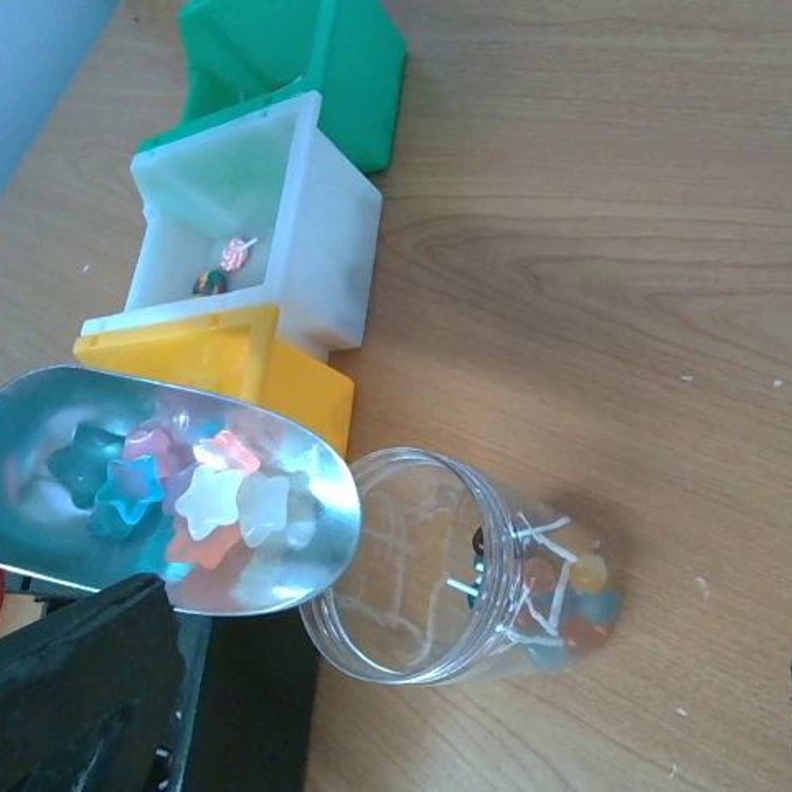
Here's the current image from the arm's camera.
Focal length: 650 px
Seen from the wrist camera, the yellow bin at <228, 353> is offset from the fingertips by 12.3 centimetres left.
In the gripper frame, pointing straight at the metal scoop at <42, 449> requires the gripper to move down.
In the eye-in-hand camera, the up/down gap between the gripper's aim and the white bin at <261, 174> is 2.4 centimetres up.
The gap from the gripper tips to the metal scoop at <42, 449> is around 16.0 centimetres.
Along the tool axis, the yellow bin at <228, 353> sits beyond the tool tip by 20.3 centimetres.
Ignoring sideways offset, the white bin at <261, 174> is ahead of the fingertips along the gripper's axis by 33.3 centimetres.
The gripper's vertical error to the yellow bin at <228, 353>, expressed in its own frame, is 4.0 centimetres down.
